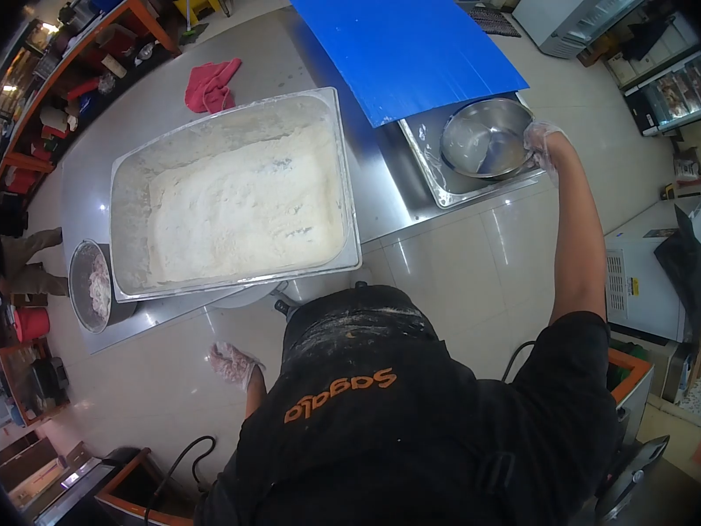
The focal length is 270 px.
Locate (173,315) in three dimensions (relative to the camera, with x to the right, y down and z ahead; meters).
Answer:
(-0.451, 0.131, 0.568)

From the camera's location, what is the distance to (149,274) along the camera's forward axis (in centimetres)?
53.2

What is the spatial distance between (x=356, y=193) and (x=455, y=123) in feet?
0.904

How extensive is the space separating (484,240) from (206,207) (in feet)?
4.733

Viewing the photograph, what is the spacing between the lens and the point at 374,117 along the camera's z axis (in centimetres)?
44.7

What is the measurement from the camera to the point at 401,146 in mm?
559

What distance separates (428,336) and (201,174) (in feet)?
1.980

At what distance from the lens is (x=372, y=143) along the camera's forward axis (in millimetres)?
548

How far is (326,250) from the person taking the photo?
540mm

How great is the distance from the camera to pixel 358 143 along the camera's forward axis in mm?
550

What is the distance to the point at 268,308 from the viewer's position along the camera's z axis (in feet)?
4.643

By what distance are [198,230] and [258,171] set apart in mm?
187

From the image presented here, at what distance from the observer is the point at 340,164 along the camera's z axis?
16.08 inches

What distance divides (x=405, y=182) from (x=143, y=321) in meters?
0.754

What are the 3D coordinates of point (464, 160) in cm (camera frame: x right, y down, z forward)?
(23.7, -21.3, 49.7)

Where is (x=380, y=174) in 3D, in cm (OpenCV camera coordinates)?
(6.3, -18.9, 55.1)

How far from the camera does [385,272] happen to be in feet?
4.661
